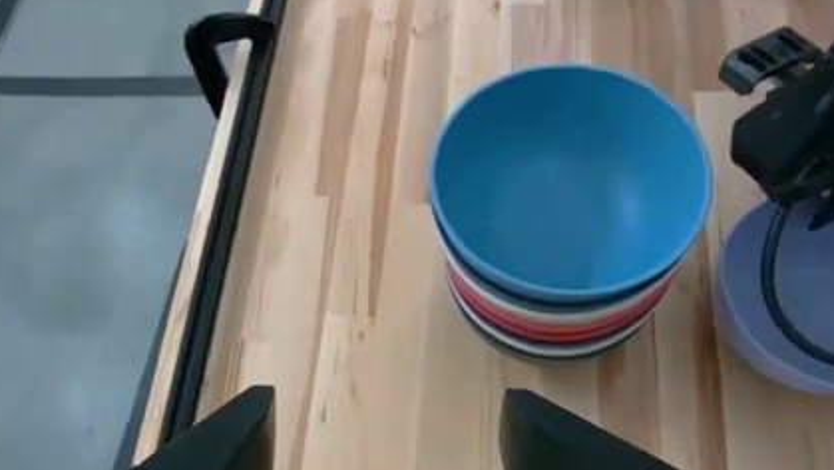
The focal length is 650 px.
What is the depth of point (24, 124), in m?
1.965
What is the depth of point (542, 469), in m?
0.087
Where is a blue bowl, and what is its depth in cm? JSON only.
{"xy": [572, 170], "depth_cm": 41.8}
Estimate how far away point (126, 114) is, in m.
1.919
